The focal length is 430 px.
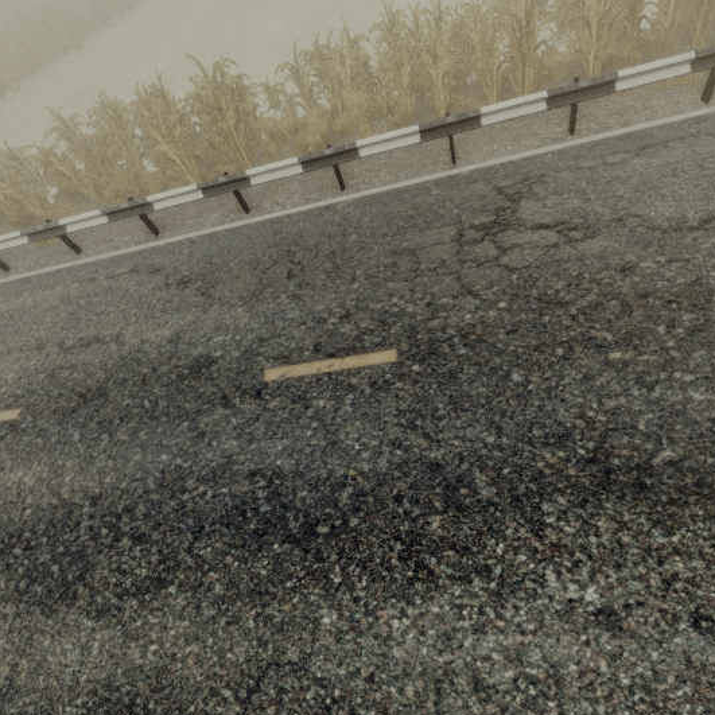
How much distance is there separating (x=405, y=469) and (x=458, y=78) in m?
8.41

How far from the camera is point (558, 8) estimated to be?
8901 mm

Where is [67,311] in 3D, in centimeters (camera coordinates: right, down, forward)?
(-526, -85, 791)

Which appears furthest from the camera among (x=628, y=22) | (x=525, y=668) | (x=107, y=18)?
(x=107, y=18)

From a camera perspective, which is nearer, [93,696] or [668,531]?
[668,531]

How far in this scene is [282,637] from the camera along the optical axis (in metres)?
4.05

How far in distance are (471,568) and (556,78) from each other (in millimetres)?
8736

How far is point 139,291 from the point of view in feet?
25.1

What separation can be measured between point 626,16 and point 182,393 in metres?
9.76

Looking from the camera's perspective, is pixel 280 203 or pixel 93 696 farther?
pixel 280 203

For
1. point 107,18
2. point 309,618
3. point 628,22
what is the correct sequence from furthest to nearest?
1. point 107,18
2. point 628,22
3. point 309,618

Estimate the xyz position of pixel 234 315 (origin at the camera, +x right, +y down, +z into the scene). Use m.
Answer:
(-1.85, -0.64, 6.53)

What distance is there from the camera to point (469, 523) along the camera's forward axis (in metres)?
4.07

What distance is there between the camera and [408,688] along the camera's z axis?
360 centimetres

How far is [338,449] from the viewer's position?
4835 millimetres

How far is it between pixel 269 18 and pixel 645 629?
22.7 meters

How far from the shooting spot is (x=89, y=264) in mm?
8764

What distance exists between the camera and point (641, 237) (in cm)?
521

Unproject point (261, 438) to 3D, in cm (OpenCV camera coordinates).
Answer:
(-114, 95, 519)

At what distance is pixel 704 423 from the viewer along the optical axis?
3.92 metres

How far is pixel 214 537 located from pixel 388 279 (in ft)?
12.6

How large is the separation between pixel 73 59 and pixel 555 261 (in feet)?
88.7

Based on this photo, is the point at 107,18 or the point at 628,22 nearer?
the point at 628,22
